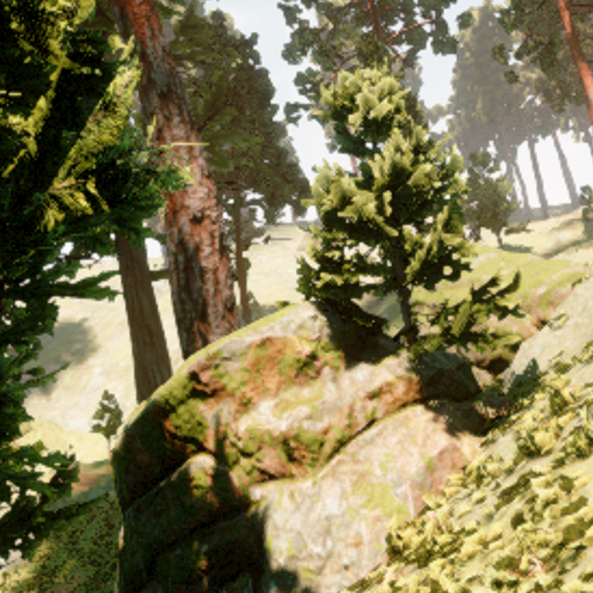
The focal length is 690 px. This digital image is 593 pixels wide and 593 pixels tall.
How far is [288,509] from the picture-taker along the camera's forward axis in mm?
13370

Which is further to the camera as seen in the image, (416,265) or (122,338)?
(122,338)

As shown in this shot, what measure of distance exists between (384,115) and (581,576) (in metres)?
9.80

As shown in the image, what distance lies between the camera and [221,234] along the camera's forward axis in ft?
61.1

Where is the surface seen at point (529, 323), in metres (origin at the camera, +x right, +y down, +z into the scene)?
(6.58, 0.66, 19.36)

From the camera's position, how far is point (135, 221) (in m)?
8.06

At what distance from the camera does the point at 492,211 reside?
48.4 metres

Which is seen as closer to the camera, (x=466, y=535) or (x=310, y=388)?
(x=466, y=535)

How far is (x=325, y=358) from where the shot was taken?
47.8ft

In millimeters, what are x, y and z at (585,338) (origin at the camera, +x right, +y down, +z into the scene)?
(6857, 915, 16213)

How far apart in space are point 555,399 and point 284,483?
518 cm

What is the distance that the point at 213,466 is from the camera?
47.0ft

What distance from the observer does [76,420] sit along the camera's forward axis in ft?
215

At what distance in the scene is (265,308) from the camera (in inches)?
2888

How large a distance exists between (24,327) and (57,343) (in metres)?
76.8

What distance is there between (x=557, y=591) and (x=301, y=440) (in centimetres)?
685

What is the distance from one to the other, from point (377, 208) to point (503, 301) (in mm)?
3457

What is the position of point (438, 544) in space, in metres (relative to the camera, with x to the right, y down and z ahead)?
(2.02, 3.30, 10.26)

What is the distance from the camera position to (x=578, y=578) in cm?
692

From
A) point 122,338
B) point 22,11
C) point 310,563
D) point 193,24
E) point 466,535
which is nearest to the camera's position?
point 22,11

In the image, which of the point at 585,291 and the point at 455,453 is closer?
the point at 455,453

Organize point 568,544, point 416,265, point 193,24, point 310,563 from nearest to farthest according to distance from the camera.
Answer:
point 568,544, point 310,563, point 416,265, point 193,24

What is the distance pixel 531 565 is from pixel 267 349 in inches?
292
